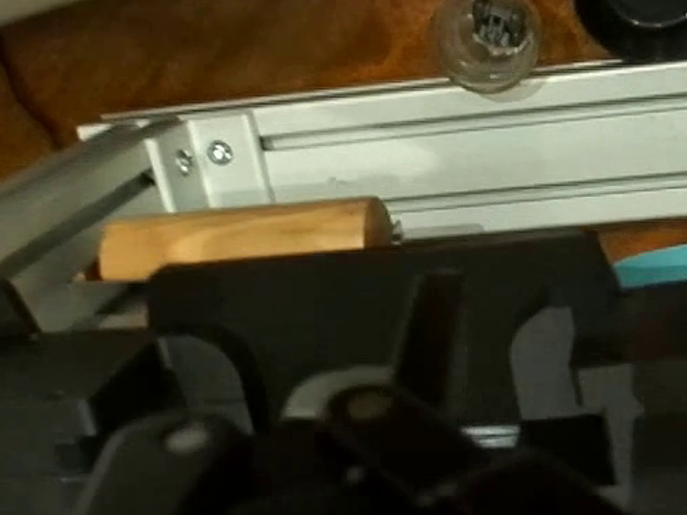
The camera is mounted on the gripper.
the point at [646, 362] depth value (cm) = 23.5
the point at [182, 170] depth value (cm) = 53.2
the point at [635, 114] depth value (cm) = 47.4
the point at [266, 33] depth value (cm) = 56.0
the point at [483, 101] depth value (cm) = 49.5
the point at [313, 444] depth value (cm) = 11.7
